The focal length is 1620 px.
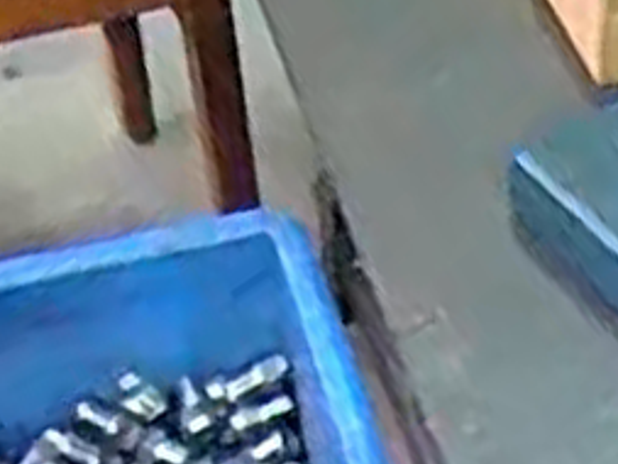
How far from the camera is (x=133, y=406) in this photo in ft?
2.45

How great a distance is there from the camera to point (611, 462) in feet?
1.72

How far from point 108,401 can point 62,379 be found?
23 mm

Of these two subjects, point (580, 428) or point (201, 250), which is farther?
point (201, 250)

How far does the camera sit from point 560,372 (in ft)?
1.81

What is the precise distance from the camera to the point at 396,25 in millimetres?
692

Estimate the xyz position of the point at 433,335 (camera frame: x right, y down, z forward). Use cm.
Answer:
(4.4, 3.7, 57.7)

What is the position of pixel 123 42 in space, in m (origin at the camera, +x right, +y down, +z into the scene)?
(-0.168, -0.173, 1.488)

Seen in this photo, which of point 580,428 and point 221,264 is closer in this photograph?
point 580,428

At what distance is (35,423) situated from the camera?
0.76 metres

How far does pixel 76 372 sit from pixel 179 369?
1.82 inches

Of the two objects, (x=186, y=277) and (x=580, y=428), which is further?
(x=186, y=277)

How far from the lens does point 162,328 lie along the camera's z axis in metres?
0.74

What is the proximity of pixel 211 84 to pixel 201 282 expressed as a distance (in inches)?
16.98

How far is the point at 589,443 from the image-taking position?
531mm

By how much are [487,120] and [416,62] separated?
4.0cm

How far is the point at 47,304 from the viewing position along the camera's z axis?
2.344 ft

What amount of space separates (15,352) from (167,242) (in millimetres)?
85

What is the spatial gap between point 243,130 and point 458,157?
1.696 feet

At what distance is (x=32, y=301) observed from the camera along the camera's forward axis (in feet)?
2.33

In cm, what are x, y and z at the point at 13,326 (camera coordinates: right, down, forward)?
(-12.7, 4.0, 71.7)
